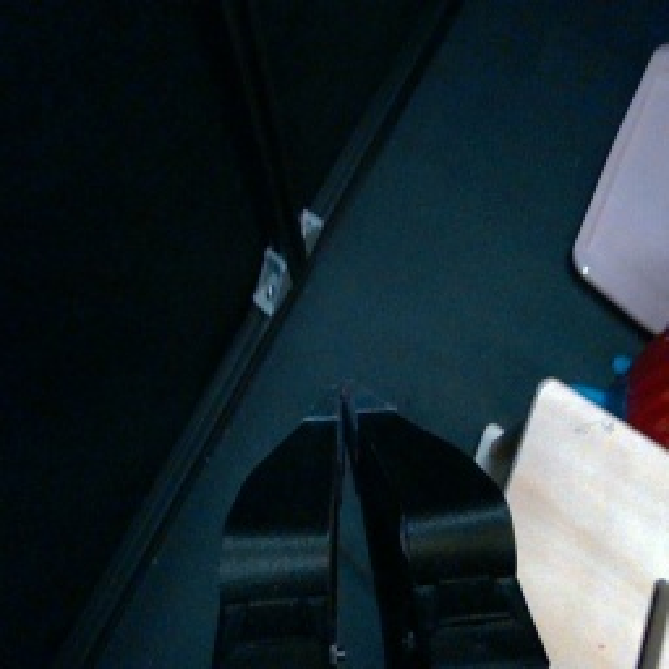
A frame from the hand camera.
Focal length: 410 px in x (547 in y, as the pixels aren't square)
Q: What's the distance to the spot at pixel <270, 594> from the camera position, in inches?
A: 2.7
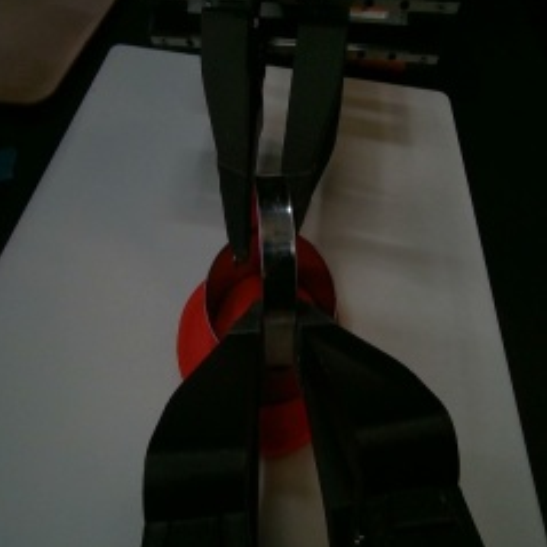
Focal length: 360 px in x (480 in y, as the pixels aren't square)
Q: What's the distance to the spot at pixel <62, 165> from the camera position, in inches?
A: 7.3
